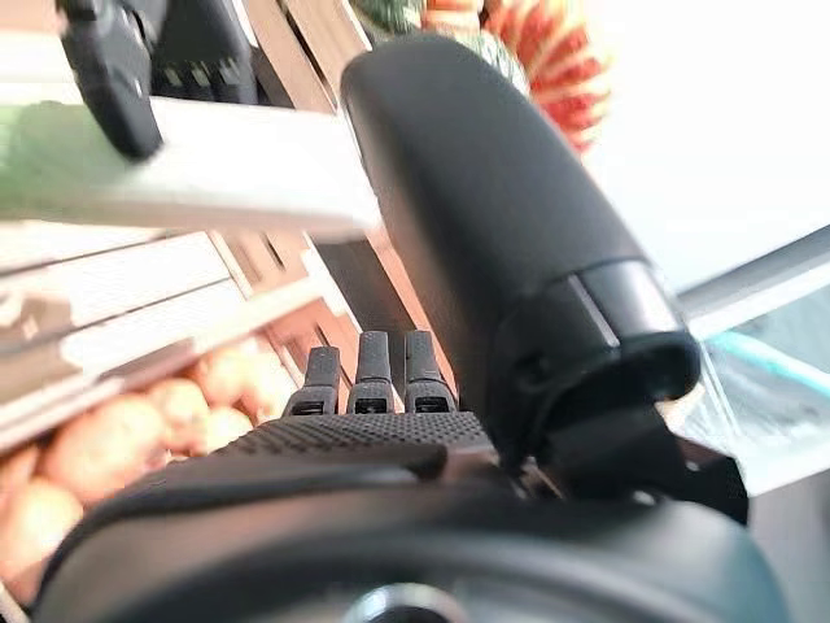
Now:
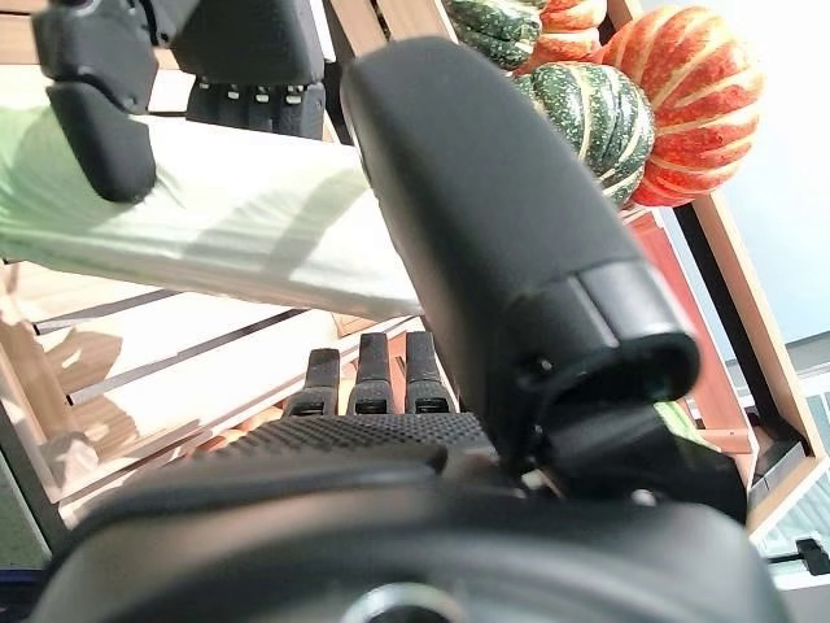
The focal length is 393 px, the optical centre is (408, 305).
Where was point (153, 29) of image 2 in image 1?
moved
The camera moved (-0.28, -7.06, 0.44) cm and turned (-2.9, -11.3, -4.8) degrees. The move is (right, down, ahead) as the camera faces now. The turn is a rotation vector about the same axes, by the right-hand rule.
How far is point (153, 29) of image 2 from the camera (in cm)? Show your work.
In image 1: it moved, so can't triangulate
Estimated depth ≈ 13.9 cm
